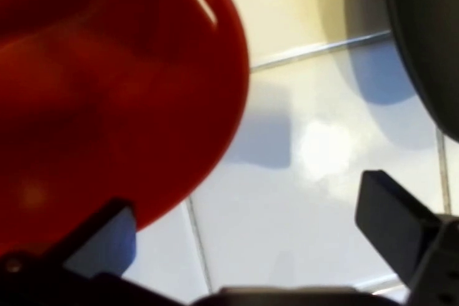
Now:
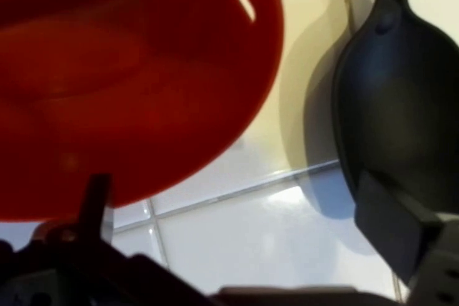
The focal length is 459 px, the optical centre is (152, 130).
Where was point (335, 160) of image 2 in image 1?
[386, 32]
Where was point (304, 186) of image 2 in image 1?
[342, 63]
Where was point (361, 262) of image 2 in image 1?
[405, 159]
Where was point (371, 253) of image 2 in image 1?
[418, 149]
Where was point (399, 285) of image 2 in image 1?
[448, 189]
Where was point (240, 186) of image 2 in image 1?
[265, 61]
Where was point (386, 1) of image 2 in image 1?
out of view
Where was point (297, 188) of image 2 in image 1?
[334, 67]
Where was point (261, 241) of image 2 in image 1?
[288, 129]
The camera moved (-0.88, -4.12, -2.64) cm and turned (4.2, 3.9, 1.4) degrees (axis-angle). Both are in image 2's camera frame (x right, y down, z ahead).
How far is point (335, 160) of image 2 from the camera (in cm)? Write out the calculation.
In image 1: (386, 32)
Lens distortion: small
Corrected for the turn = (386, 32) rotated by (-4.2, -3.9, -1.4) degrees = (343, 64)
Shift in y = 64 − 160 = -96 px
Pixels from centre = 64 − 130 = -66 px
Depth = (focal length × move down − pixels from centre × move ahead) / shift = (459 × (-4.12) − (-66) × (-2.64)) / (-96) = (-1891.08 − 174.24) / (-96) = -2065.32 / (-96) = 21.5 cm
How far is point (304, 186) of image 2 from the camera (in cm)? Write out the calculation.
In image 1: (342, 63)
Lens distortion: small
Corrected for the turn = (342, 63) rotated by (-4.2, -3.9, -1.4) degrees = (304, 94)
Shift in y = 94 − 186 = -92 px
Pixels from centre = 94 − 130 = -36 px
Depth = (focal length × move down − pixels from centre × move ahead) / shift = (459 × (-4.12) − (-36) × (-2.64)) / (-92) = (-1891.08 − 95.04) / (-92) = -1986.12 / (-92) = 21.6 cm
